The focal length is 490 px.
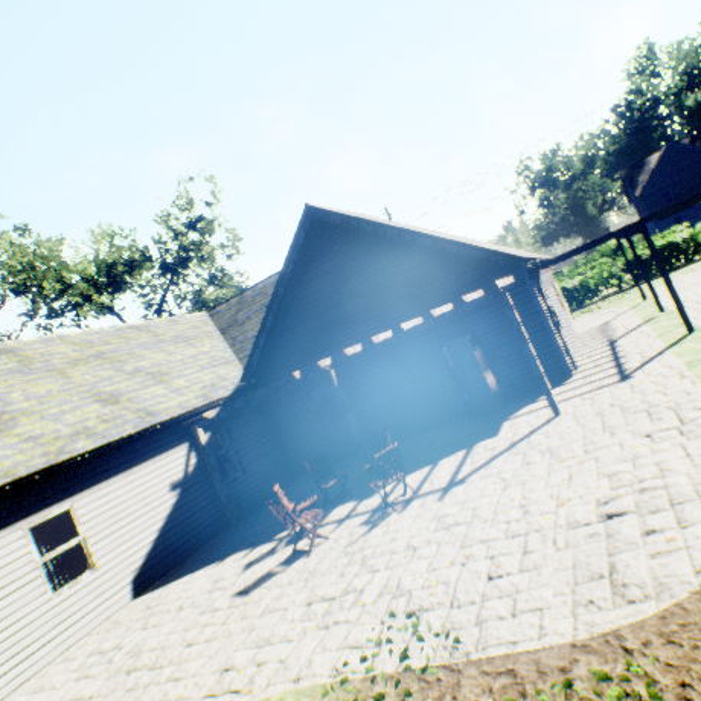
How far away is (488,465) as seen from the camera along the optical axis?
367 inches

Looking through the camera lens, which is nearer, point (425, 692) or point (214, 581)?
point (425, 692)

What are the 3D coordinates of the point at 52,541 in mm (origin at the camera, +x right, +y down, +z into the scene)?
(-6159, 3955, 11405)

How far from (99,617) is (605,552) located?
10.6m

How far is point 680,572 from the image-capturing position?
423 centimetres

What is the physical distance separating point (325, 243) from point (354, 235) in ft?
3.43

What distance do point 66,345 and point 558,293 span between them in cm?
1901

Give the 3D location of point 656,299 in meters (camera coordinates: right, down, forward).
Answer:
(10.69, -1.78, 15.82)

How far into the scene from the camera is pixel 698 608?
12.4ft

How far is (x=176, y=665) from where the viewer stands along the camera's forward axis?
7.58 metres

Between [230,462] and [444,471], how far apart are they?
8.18 metres

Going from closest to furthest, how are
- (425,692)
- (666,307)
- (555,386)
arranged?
1. (425,692)
2. (555,386)
3. (666,307)

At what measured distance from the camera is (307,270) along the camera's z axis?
15977mm

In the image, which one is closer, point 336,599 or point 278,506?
point 336,599

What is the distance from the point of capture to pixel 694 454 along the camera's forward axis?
235 inches

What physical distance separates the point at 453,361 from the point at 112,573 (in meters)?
9.72

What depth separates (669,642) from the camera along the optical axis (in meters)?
3.64

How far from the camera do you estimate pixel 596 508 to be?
594 cm

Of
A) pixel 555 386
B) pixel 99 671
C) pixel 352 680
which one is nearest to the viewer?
pixel 352 680

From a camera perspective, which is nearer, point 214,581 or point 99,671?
point 99,671

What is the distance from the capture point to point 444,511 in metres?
8.21

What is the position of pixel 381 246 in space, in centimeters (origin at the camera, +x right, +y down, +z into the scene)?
(102, -322, 1468)

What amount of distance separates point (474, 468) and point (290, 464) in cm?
938
